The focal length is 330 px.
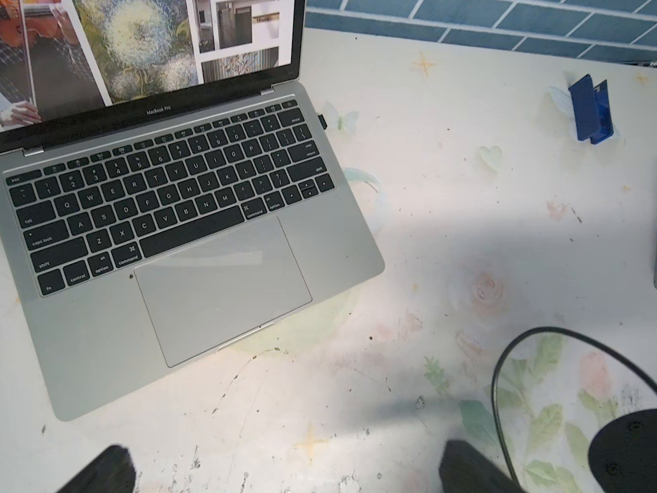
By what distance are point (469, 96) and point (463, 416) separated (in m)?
0.360

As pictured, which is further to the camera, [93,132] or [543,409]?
[543,409]

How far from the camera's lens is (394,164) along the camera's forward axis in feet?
1.266

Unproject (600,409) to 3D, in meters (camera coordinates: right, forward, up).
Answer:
(0.294, 0.391, -0.168)

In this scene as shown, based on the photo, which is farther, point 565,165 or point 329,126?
point 565,165

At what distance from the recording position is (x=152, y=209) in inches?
11.08

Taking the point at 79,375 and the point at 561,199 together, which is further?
the point at 561,199

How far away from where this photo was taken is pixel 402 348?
1.080ft

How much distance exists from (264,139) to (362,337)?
0.687ft

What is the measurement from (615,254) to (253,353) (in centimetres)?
46.7

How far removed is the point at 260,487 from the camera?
0.845 ft

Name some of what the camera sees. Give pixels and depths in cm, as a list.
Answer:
- worktop (462, 212): 39.9 cm
- laptop (194, 299): 27.4 cm
- wireless mouse receiver (322, 120): 36.4 cm
- blue clip (592, 109): 49.0 cm

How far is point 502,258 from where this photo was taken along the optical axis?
0.400 metres

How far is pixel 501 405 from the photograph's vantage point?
1.148 feet

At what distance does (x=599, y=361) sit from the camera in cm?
40.8

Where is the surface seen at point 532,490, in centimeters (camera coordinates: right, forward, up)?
(19.7, 33.9, -22.4)

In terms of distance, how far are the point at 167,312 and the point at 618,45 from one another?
28.32 inches

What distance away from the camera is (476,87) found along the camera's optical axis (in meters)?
0.464
